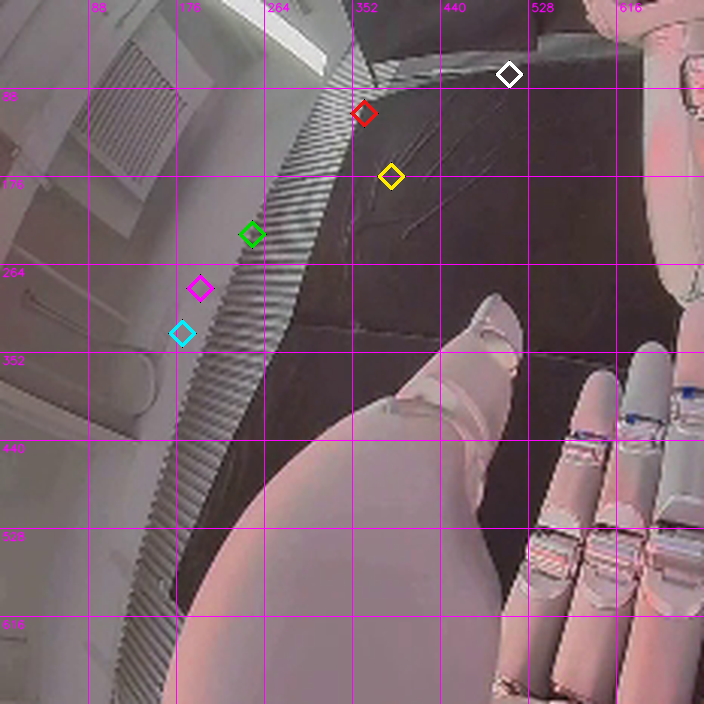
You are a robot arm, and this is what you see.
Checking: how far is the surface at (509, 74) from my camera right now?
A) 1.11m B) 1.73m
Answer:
A
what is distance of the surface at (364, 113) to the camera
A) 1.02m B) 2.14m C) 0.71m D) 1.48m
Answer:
D
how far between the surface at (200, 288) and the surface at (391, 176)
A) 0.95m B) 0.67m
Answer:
A
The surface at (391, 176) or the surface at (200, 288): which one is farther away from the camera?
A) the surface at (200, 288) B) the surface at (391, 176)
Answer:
A
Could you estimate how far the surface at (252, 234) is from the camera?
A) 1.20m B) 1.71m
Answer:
B
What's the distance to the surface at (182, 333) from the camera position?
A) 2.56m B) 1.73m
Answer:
B
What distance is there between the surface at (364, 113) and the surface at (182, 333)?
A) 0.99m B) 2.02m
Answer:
A
